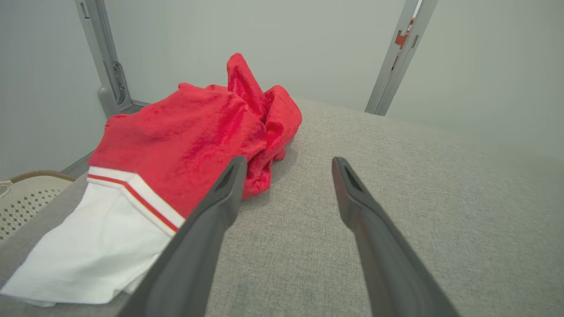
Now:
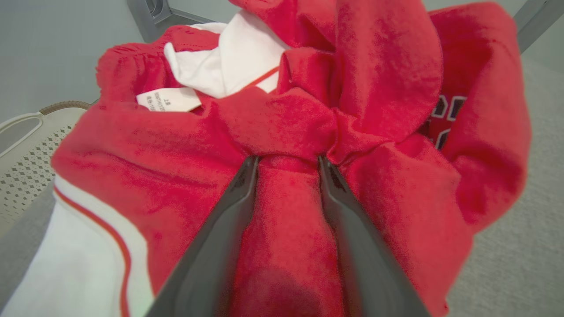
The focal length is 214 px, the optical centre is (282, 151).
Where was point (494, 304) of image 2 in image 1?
[292, 199]
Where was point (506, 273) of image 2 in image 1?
[300, 189]
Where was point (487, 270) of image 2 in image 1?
[291, 189]
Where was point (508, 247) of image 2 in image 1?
[302, 180]
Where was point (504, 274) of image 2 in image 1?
[299, 189]
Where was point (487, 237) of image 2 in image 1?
[292, 178]
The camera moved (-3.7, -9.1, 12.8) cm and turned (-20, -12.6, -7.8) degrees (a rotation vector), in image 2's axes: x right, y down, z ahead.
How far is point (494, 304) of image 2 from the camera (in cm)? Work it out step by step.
Match in image 1: (292, 199)
Lens distortion: too large to triangulate
Estimated depth ≈ 8.8 cm
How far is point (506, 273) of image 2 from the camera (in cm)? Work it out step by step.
Match in image 1: (300, 189)
Lens distortion: too large to triangulate
Estimated depth ≈ 9.3 cm
